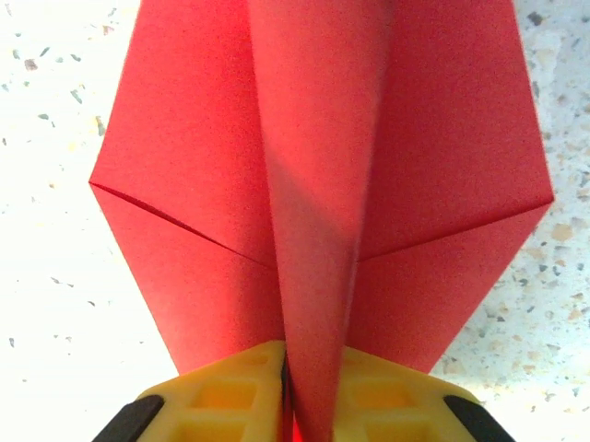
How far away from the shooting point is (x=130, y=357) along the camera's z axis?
9.9cm

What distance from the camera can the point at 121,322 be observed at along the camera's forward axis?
9.7 cm

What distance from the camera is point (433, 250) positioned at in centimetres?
8.0

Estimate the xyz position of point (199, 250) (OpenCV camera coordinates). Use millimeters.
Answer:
(-23, 6, 87)

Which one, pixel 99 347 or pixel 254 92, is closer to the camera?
pixel 254 92

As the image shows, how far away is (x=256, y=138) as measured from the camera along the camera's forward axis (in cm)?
8.0

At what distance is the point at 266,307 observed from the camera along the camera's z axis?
0.09 metres

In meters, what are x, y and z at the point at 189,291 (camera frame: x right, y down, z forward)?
(-0.027, 0.017, 0.090)

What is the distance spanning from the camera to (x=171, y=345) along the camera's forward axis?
0.10m

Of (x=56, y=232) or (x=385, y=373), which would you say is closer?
(x=385, y=373)

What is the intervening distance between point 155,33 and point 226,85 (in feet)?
0.06

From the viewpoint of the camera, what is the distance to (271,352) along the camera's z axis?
0.08 m

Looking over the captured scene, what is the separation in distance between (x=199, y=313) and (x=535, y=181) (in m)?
0.08

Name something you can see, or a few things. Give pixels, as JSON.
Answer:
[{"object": "paper plane", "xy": [323, 184]}]

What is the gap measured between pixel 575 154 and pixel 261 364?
0.264 ft

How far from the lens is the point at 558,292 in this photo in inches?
3.27
